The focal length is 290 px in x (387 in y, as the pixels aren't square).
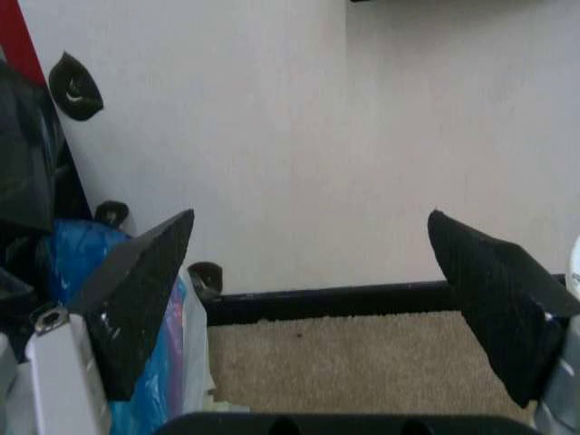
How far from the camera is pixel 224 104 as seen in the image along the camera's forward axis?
421mm

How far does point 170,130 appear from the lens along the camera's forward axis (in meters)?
0.436

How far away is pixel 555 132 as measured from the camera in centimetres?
43.6

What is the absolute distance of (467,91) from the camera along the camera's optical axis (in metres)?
0.413

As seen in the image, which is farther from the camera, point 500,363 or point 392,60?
point 392,60

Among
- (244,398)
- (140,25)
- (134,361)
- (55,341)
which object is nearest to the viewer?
(55,341)

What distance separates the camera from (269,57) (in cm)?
39.6

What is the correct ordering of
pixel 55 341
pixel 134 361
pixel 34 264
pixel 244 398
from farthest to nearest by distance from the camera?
1. pixel 244 398
2. pixel 34 264
3. pixel 134 361
4. pixel 55 341

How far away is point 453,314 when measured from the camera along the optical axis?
56.1 cm

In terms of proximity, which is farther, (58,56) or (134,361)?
(58,56)

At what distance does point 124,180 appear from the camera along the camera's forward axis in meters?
0.468

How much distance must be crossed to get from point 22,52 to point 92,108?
100mm

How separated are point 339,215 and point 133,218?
1.139 feet

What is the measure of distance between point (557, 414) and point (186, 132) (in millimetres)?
446

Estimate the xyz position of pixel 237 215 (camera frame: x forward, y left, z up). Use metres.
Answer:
(0.494, 0.086, 0.006)

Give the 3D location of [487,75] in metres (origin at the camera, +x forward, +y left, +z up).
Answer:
(0.405, -0.274, 0.150)

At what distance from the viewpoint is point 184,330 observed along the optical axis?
0.409m

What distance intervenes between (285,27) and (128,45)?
0.212m

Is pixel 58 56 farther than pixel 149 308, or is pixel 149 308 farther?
pixel 58 56

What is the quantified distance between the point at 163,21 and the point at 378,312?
50.3 cm

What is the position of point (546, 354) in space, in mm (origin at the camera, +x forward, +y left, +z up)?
(73, -64, -25)

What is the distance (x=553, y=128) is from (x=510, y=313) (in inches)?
19.55

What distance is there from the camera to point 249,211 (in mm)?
490
